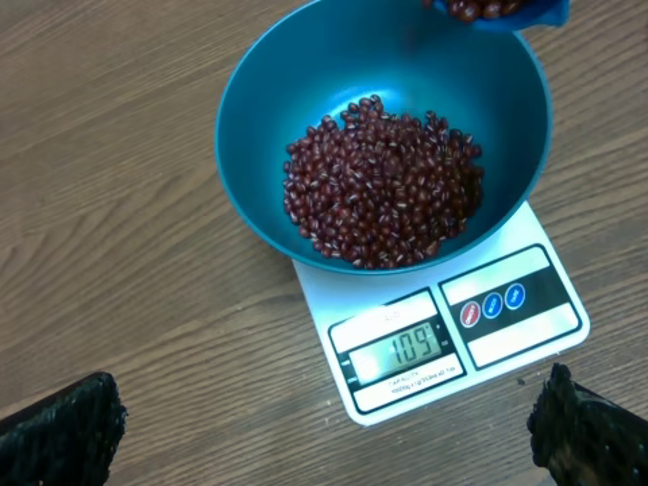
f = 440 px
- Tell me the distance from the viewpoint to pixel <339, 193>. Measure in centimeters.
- 26.1 cm
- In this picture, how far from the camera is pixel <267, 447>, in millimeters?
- 273 mm
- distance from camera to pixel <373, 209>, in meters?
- 0.252 m
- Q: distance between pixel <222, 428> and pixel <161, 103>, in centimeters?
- 26.8 cm
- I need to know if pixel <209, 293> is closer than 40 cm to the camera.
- yep
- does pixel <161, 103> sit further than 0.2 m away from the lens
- yep
